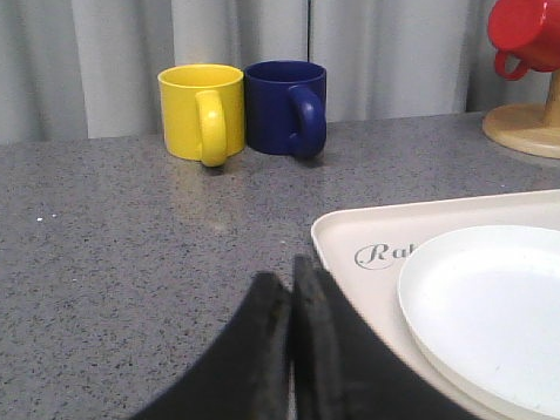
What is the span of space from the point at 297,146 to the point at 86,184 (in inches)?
8.26

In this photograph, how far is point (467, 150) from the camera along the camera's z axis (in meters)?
0.618

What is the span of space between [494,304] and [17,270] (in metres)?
0.340

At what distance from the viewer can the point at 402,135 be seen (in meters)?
0.658

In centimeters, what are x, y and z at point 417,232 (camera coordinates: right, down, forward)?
(11.1, 1.8, 46.7)

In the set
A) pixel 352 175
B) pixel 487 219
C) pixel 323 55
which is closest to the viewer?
pixel 487 219

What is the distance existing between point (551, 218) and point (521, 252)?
8.1 centimetres

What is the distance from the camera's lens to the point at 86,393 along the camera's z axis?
32.7 centimetres

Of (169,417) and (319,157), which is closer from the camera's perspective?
(169,417)

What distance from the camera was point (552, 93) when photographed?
2.058ft

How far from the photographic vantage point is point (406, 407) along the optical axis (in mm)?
70

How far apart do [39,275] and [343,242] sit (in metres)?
0.228

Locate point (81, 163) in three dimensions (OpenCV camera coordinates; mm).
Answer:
(-205, -48, 600)

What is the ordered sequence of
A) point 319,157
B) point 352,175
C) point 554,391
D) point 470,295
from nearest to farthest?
1. point 554,391
2. point 470,295
3. point 352,175
4. point 319,157

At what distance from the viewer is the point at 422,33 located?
664mm

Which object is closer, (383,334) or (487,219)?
(383,334)

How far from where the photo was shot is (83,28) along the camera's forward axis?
60.4cm

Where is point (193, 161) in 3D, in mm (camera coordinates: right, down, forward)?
(-91, -51, 601)

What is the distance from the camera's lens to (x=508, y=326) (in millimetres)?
366

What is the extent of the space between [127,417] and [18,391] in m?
0.073

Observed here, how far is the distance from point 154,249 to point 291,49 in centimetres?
31.1

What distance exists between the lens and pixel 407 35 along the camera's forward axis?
2.181 feet

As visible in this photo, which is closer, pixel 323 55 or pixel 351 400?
pixel 351 400
